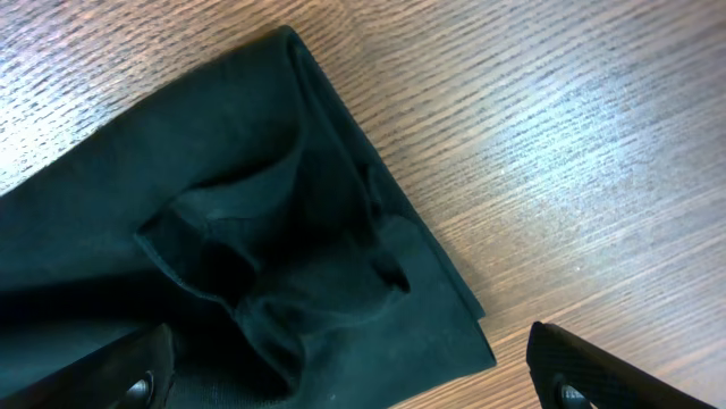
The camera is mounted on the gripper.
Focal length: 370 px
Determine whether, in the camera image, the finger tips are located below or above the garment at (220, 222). below
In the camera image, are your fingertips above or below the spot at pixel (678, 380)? above
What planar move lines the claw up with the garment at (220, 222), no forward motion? left by 50mm / up by 10mm
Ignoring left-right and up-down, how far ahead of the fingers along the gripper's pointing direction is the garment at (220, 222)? around 45mm
